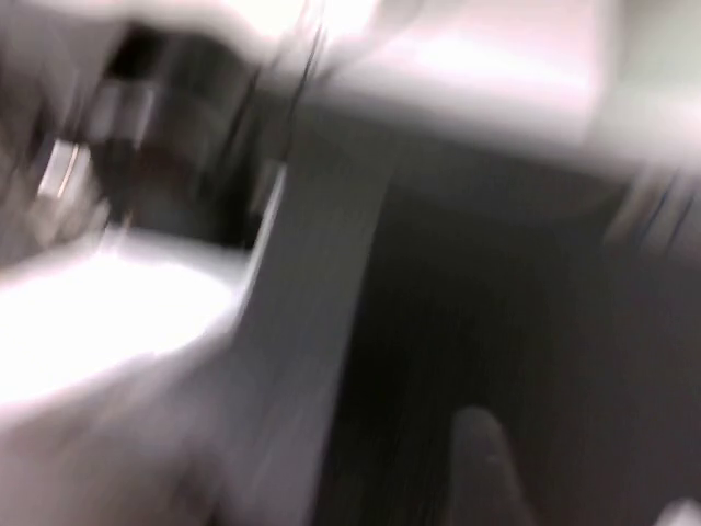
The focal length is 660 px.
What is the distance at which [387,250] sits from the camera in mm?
442

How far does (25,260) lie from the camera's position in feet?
1.511

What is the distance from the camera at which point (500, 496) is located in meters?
0.084

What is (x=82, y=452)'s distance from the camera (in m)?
0.397

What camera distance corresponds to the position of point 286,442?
0.399 meters

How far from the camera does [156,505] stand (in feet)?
1.261

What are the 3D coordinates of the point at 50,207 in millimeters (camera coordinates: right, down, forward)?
(-209, -46, 480)

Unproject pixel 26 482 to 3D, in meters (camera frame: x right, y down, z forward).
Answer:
(-0.182, 0.122, 0.385)

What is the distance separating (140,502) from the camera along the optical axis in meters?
0.385

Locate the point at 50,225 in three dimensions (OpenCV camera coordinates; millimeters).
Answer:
(-207, -33, 475)

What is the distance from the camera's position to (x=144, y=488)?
1.275 ft

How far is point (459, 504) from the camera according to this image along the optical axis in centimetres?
8.3
